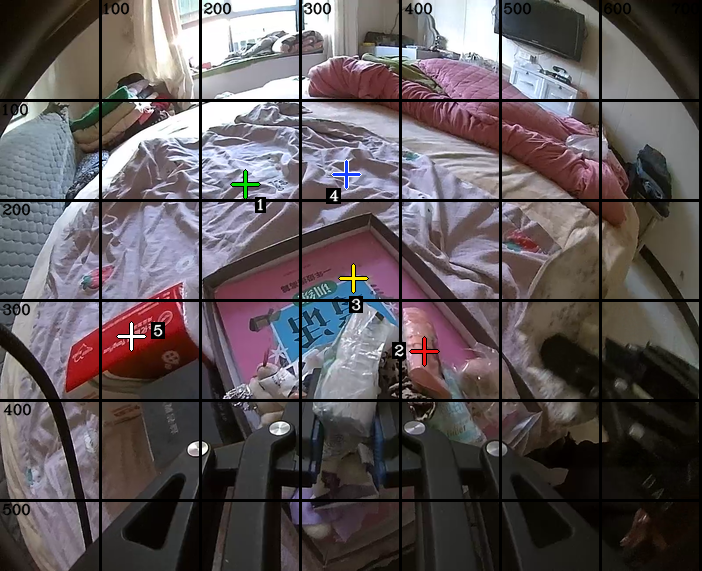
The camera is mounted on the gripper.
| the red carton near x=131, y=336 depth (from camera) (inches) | 7.1 |
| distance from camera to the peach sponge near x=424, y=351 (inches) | 7.4 |
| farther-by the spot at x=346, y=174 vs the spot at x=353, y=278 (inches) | 5.9 |
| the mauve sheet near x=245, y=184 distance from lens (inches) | 17.3 |
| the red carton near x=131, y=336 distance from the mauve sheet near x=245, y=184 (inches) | 14.2 |
